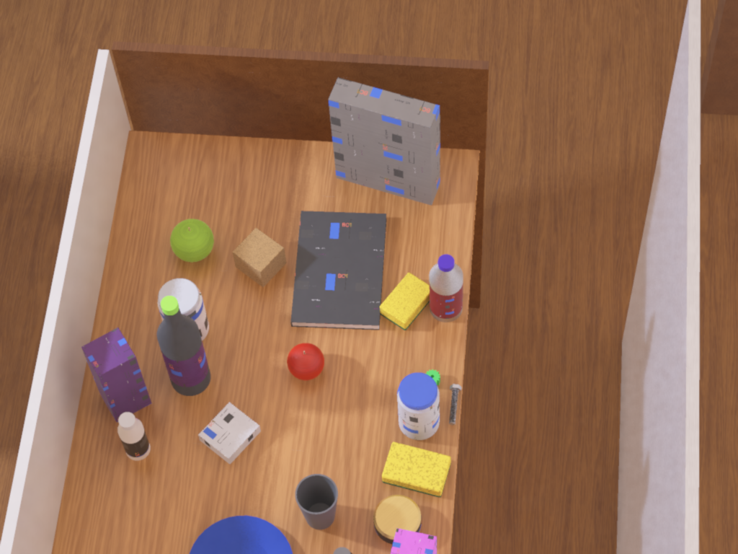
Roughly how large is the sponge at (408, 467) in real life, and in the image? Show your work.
Physical size ≈ 11.2 cm
Edge pixels: (386, 461), (446, 477)
Size in pixels = sqrt((446 - 386)^2 + (477 - 461)^2) = 62 px
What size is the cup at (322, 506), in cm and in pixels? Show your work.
Physical size ≈ 9.8 cm
Edge pixels: (307, 476), (331, 524)
Size in pixels = sqrt((331 - 307)^2 + (524 - 476)^2) = 54 px
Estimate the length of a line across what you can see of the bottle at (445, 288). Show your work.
Physical size ≈ 6.1 cm
Edge pixels: (429, 288), (463, 288)
Size in pixels = 463 - 429 = 34 px
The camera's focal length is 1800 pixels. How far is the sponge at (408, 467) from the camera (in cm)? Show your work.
Depth = focal length * physical size / size in pixels = 1800 * 11.2 / 62 = 325.2 cm
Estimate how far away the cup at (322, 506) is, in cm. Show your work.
Depth = focal length * physical size / size in pixels = 1800 * 9.8 / 54 = 326.7 cm
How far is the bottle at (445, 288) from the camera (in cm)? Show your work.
Depth = focal length * physical size / size in pixels = 1800 * 6.1 / 34 = 322.9 cm
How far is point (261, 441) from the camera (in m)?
3.31
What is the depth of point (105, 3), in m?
4.84
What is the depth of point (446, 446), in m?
3.29
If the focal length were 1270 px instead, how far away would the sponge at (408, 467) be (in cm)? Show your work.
Depth = focal length * physical size / size in pixels = 1270 * 11.2 / 62 = 229.4 cm
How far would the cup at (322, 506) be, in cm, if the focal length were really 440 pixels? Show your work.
Depth = focal length * physical size / size in pixels = 440 * 9.8 / 54 = 79.9 cm
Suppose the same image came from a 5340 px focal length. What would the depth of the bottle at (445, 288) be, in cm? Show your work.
Depth = focal length * physical size / size in pixels = 5340 * 6.1 / 34 = 958.1 cm
